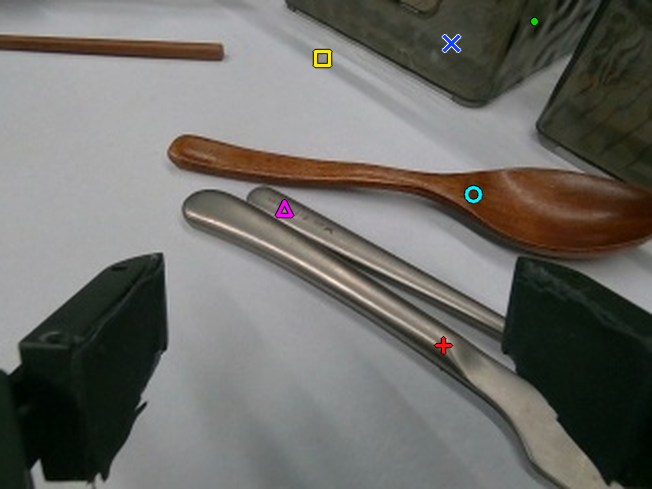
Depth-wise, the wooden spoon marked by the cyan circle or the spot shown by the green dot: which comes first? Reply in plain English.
Looks like the wooden spoon marked by the cyan circle.
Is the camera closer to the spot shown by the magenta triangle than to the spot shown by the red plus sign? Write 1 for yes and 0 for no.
0
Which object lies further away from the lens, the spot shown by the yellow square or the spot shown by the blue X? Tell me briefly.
The spot shown by the yellow square.
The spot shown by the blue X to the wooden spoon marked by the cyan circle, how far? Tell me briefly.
roughly 8.4 cm
